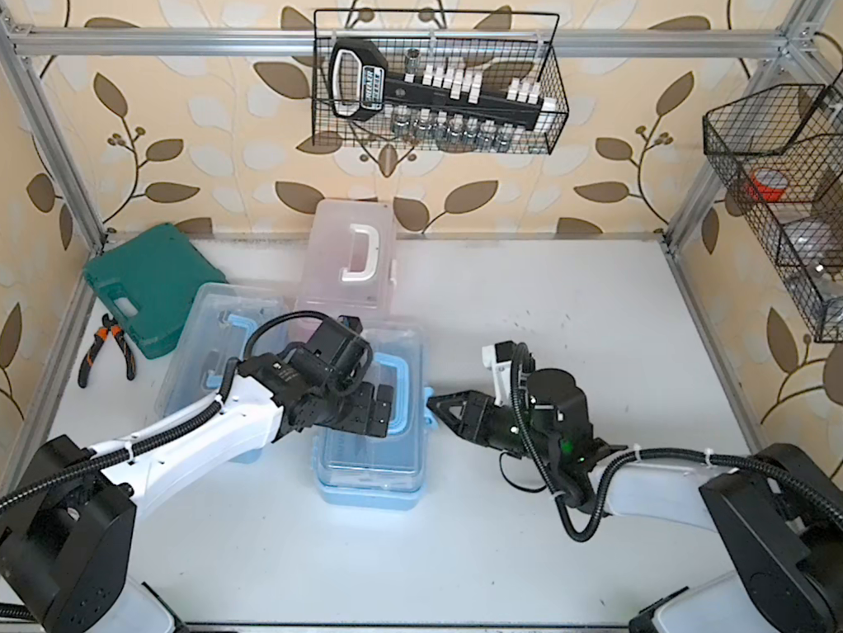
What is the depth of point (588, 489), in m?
0.669
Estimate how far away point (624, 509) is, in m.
0.636
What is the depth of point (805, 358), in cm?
92.4
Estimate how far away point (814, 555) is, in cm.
45.5
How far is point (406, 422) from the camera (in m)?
0.837
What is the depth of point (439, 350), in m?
1.100
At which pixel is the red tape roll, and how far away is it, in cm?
(765, 184), 82.2 cm
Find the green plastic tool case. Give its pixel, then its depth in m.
(152, 277), 1.092 m
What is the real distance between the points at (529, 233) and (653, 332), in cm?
31.1
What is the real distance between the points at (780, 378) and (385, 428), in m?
0.671
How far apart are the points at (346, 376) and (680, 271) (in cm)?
87.1
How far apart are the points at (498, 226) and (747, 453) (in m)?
0.583
